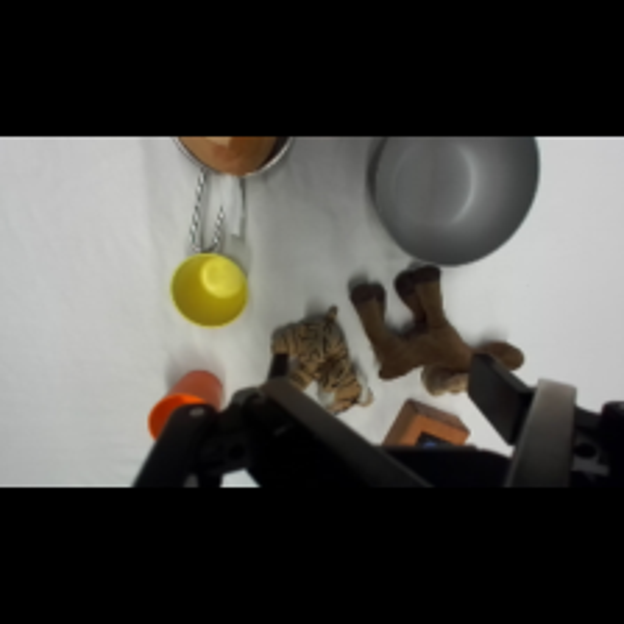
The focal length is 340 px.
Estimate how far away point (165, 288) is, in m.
0.429
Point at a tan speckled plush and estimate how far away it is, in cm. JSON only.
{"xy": [324, 360], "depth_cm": 41.5}
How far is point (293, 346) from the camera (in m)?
0.431
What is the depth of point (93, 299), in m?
0.428
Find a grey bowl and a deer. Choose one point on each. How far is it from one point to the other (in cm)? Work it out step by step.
Grey bowl: at (452, 196), depth ≈ 41.7 cm
Deer: at (424, 335), depth ≈ 43.2 cm
Difference across the image ≈ 17.6 cm
Depth difference = 43.2 - 41.7 = 1.5 cm
Straight-line distance = √(difference across the image² + depth difference²) = √(17.6² + 1.5²) = 17.7 cm
